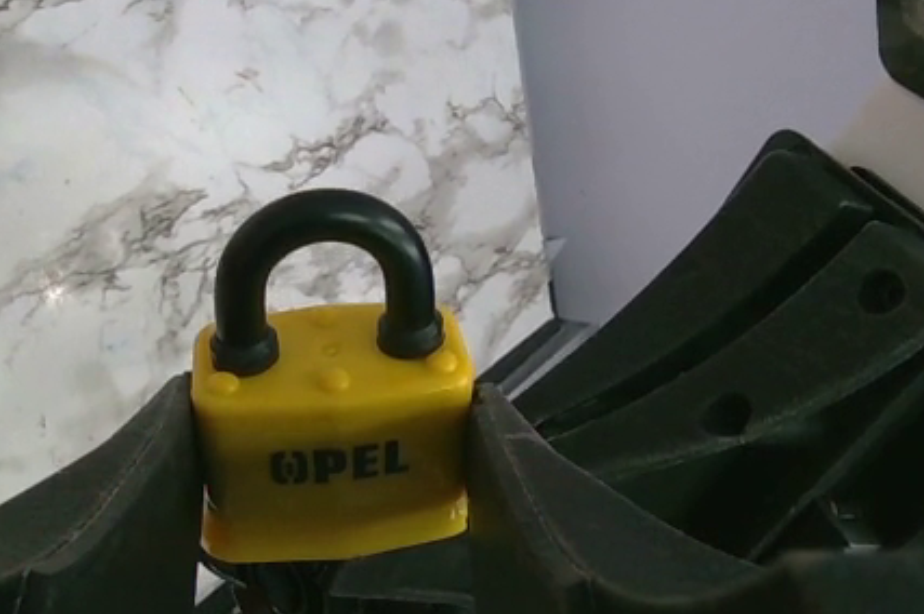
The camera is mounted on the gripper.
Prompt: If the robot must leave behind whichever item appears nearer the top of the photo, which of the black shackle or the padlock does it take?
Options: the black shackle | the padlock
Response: the padlock

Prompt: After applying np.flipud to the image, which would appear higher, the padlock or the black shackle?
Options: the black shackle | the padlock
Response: the padlock

